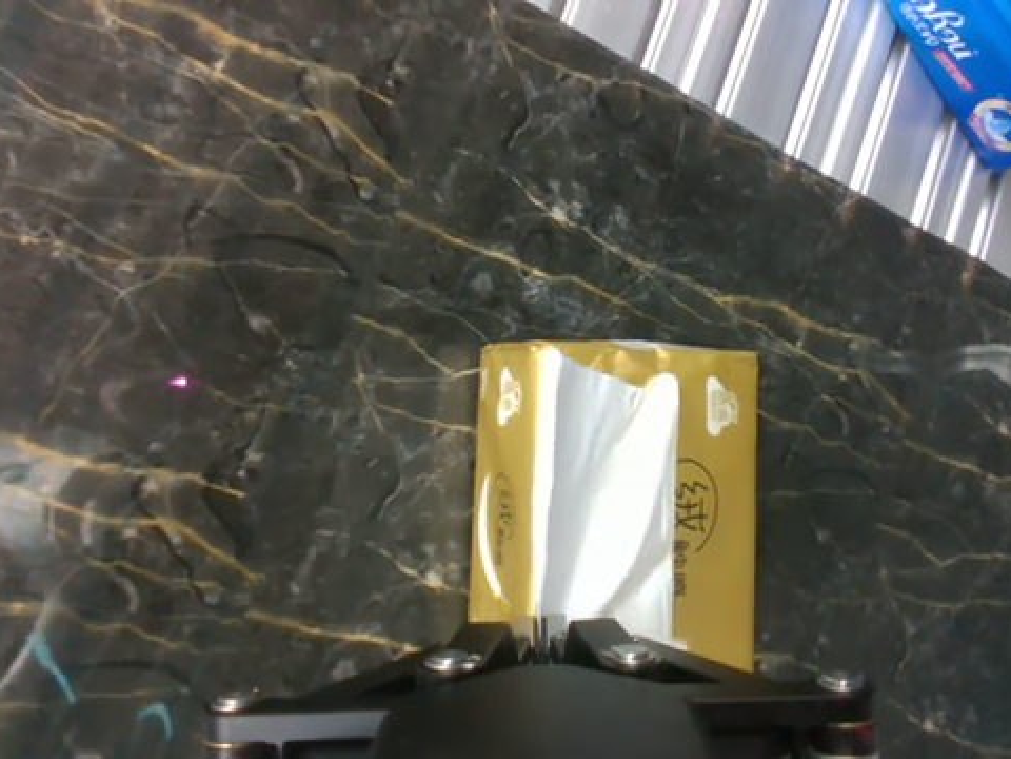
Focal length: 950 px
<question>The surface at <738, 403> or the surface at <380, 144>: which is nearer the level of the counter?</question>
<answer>The surface at <380, 144></answer>
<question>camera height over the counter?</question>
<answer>33.0 centimetres</answer>
